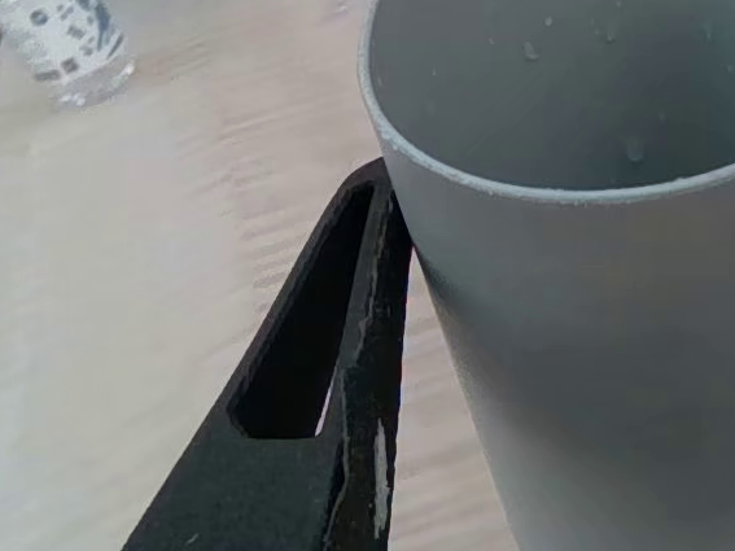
Prompt: Between the cup @ (x=622, y=262) and the spot at (x=285, y=344), how far is it?
Response: approximately 4.0 centimetres

Prompt: Between the spot at (x=125, y=134) and the spot at (x=154, y=127), how far is it?
Response: approximately 2.0 centimetres

Prompt: Between the spot at (x=558, y=512) and the spot at (x=354, y=154), how far is it?
Response: approximately 38.0 centimetres

